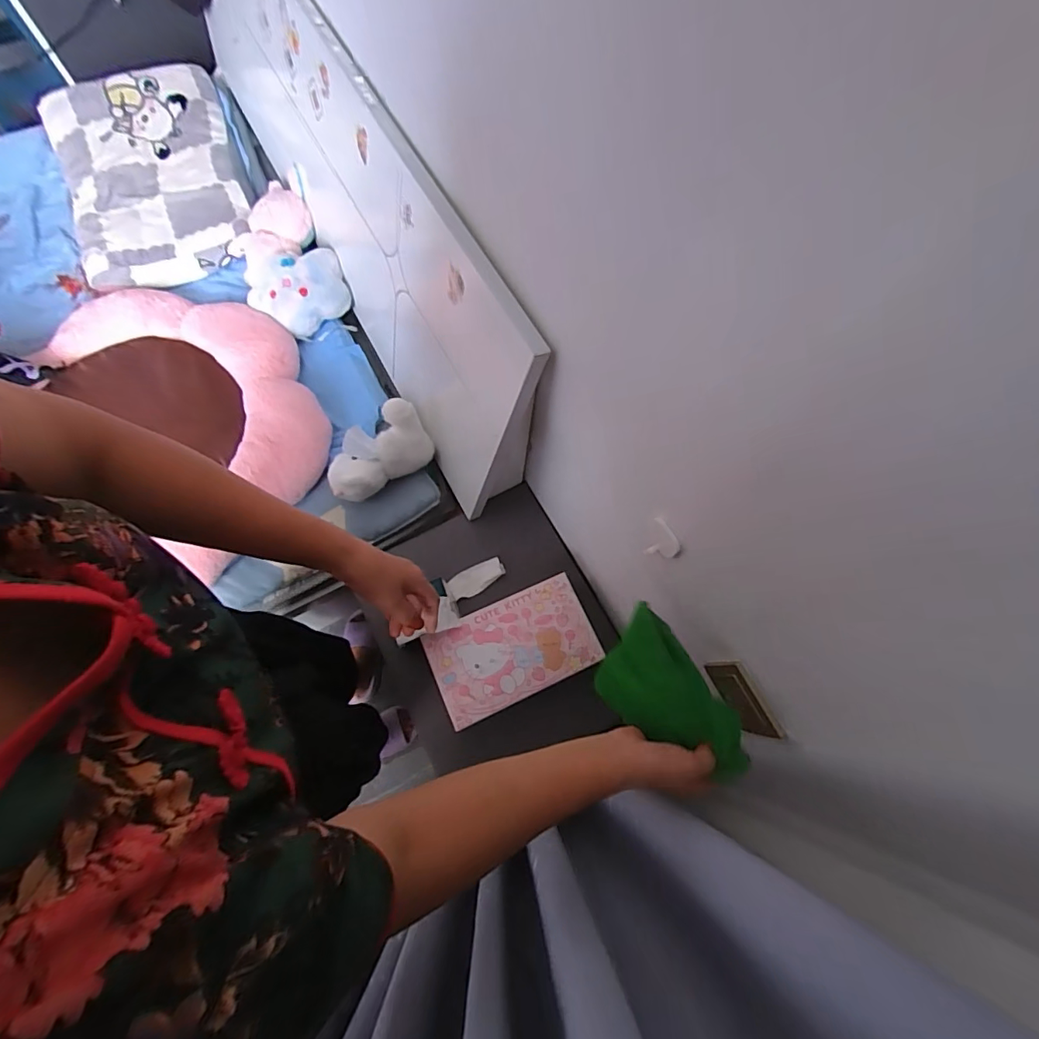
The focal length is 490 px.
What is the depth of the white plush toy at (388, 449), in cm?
93.0
